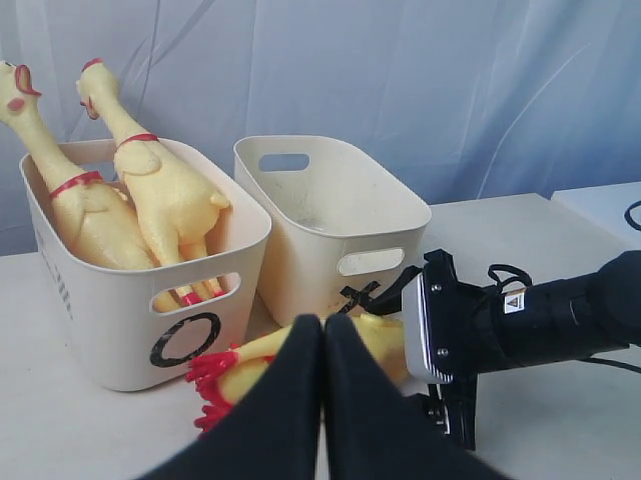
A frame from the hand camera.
1. which one closer to camera, pixel (497, 80) or pixel (468, 375)? Answer in a sentence.
I'd say pixel (468, 375).
2. i need the depth for pixel (548, 333)
Measure in centimetres. Tell me briefly.
Somewhere near 33.9 cm.
3. how far away is pixel (535, 382) from pixel (548, 333)
Measure in centimetres. Tell me briefly.
Around 25.1 cm, point to point.
4. Does pixel (609, 44) sit beyond the 200 cm mark from the camera? Write 1 for yes and 0 for no.
0
